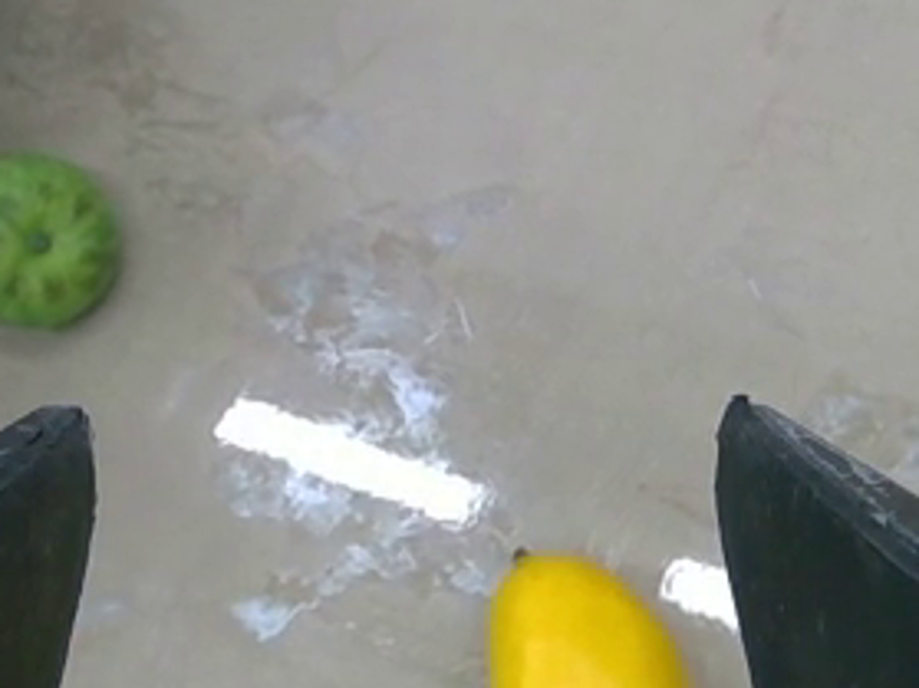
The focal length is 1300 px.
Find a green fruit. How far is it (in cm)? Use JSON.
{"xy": [24, 235], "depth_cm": 51.9}
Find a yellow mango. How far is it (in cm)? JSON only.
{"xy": [587, 673], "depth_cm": 40.6}
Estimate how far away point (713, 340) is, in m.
0.495
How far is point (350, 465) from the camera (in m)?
0.511
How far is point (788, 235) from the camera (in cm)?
50.5
